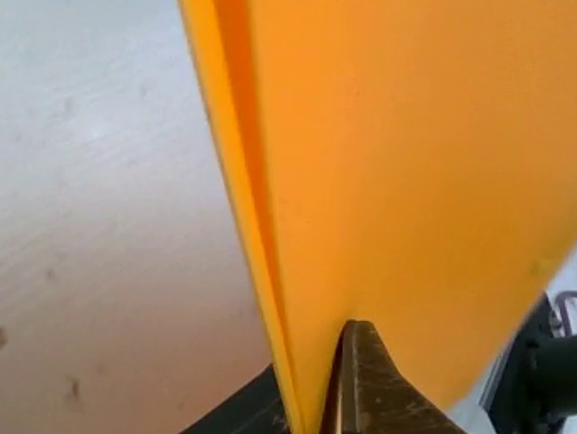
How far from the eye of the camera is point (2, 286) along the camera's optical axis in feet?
0.619

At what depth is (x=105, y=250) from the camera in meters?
0.219

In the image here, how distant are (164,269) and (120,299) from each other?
0.075 feet

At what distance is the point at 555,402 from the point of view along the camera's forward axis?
47.7cm

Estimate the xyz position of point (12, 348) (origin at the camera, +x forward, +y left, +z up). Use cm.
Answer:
(18.6, 7.4, -3.6)

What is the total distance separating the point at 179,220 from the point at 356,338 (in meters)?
0.139

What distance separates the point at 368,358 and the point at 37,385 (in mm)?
116

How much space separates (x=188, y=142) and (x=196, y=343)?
78 millimetres

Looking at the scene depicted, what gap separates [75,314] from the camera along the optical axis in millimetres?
204

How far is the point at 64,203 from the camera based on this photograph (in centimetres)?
21.2

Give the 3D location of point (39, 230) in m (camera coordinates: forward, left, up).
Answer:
(0.202, 0.072, -0.004)

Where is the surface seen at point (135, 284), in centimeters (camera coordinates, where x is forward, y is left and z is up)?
(22.5, 5.0, -2.3)

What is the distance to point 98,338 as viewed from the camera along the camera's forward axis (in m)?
0.208

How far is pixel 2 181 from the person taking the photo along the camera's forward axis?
197 millimetres

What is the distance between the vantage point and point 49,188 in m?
0.209

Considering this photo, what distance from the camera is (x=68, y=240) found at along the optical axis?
0.209m

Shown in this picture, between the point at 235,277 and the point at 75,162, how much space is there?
0.252ft
